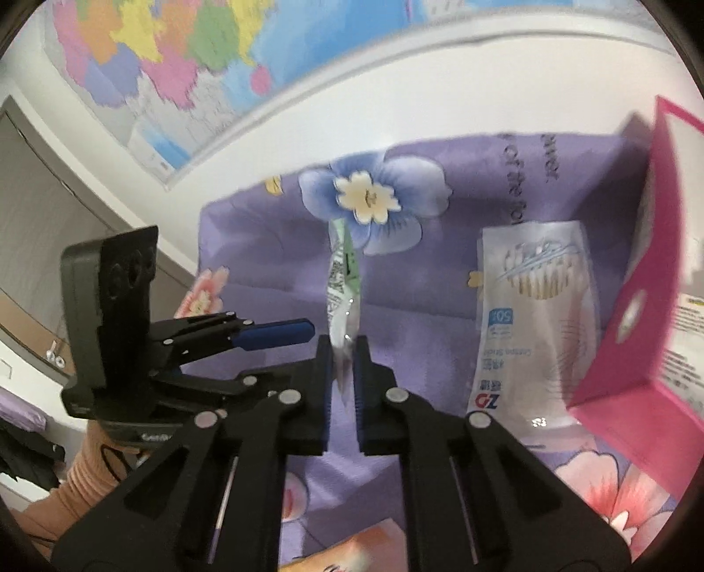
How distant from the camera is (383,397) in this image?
0.251 ft

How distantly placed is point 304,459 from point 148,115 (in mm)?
521

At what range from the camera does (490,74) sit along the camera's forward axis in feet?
0.410

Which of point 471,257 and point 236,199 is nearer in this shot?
point 471,257

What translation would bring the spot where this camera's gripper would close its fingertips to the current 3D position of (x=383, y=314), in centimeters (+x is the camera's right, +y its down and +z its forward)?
(3.1, -0.7, 7.1)

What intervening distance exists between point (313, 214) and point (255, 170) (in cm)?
12.4

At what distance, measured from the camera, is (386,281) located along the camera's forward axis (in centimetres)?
22.1

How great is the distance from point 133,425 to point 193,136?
1.286 ft

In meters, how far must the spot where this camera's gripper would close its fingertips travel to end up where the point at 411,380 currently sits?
0.061

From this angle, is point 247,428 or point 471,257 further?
point 471,257

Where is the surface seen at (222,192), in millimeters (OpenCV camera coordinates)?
(-216, -153, 447)

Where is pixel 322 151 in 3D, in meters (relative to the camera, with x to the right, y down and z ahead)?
(-0.020, -0.133, 0.269)

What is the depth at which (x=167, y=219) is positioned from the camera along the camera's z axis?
814 mm

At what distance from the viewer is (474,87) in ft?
0.462

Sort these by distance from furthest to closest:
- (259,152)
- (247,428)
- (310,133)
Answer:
(259,152) > (310,133) > (247,428)

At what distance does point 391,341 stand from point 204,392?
4.89 inches

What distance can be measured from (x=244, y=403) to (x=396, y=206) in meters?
0.210

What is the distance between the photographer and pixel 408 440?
59 millimetres

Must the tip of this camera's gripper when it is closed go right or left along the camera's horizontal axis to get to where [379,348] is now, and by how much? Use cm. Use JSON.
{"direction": "right", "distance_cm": 2.6}

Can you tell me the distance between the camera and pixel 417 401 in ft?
0.239

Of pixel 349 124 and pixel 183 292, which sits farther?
pixel 183 292

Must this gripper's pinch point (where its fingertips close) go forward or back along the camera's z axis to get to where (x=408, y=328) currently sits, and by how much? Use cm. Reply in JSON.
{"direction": "forward", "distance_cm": 5.1}

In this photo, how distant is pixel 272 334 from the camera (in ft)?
0.607

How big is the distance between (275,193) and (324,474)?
307 millimetres

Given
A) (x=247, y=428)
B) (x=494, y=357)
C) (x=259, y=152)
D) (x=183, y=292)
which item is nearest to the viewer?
(x=247, y=428)

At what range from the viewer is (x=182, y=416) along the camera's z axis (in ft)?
0.312

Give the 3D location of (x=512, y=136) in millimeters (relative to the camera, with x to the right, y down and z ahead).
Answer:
(126, -102, 150)
